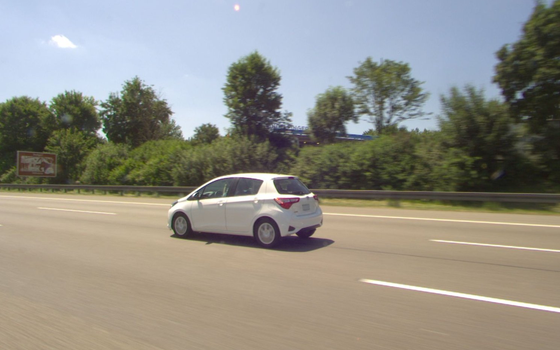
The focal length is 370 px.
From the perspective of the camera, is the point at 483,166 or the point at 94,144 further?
the point at 94,144

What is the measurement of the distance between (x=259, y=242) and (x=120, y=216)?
296 inches

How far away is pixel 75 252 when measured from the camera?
736cm

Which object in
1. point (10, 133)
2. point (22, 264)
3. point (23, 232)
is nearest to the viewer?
point (22, 264)

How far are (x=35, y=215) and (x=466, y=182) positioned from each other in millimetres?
20193

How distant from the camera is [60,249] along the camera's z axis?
7.66 meters

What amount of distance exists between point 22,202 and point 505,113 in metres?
27.0

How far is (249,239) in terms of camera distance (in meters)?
8.42

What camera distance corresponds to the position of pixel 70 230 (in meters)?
10.3

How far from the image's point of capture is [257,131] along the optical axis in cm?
3433

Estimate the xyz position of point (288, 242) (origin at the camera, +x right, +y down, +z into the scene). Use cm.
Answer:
(20, 141, 807)

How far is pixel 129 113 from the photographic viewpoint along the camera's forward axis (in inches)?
1651

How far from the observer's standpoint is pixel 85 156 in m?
43.0

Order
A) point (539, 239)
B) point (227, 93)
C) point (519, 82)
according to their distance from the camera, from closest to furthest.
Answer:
1. point (539, 239)
2. point (519, 82)
3. point (227, 93)

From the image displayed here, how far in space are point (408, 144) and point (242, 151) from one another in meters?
12.3

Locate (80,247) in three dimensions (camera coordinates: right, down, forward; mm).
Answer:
(-4135, 1446, 7873)

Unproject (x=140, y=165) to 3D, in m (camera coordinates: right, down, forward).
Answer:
(-13.16, -0.83, 35.66)

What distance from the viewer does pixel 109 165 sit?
37.6 m

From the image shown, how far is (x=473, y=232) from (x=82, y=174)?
39542mm

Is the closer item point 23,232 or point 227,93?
point 23,232

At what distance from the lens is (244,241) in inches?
327

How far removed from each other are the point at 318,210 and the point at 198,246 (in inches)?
105

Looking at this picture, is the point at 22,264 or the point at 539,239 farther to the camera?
the point at 539,239
